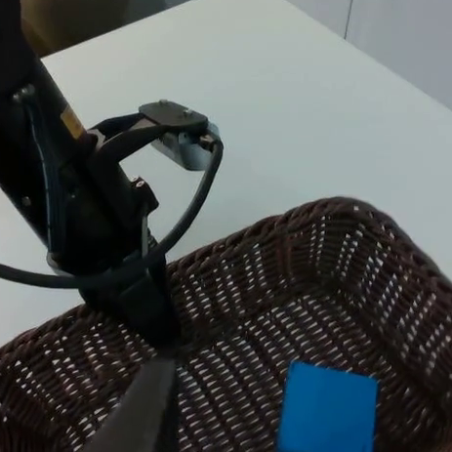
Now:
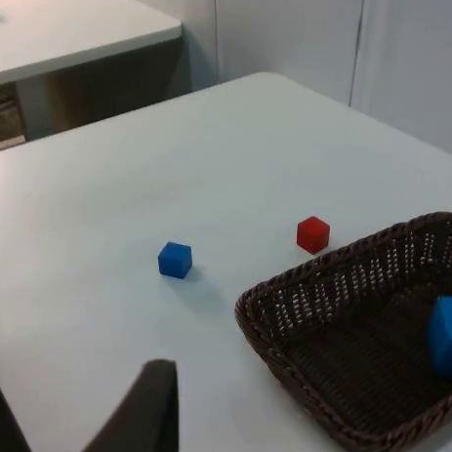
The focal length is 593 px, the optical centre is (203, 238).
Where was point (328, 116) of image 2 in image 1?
[317, 52]
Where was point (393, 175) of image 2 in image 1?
[389, 148]
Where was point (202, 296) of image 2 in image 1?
hidden
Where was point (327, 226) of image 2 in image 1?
hidden
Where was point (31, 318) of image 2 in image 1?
out of view
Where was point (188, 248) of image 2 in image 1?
hidden
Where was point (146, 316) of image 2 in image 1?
hidden
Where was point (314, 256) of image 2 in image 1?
hidden
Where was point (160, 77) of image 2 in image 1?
out of view
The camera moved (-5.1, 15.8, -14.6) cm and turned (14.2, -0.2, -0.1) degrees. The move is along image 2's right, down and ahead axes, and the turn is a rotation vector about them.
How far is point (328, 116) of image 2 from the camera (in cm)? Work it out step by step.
Match in image 1: (317, 52)
Lens distortion: small
Without the rotation = (317, 52) rotated by (-14.2, 0.2, 0.1) degrees = (314, 205)
Disparity in y = 205 − 116 = 89 px
Pixels from centre = 205 − 238 = -33 px
Depth = (focal length × move down − pixels from centre × move ahead) / disparity = (593 × 15.8 − (-33) × (-14.6)) / 89 = (9369.4 − 481.8) / 89 = 8887.6 / 89 = 99.9 cm
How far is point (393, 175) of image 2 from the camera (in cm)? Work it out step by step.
Match in image 1: (389, 148)
Lens distortion: small
Without the rotation = (389, 148) rotated by (-14.2, 0.2, 0.1) degrees = (390, 296)
Disparity in y = 296 − 175 = 121 px
Pixels from centre = 296 − 238 = 58 px
Depth = (focal length × move down − pixels from centre × move ahead) / disparity = (593 × 15.8 − 58 × (-14.6)) / 121 = (9369.4 − (-846.8)) / 121 = 10216.2 / 121 = 84.4 cm
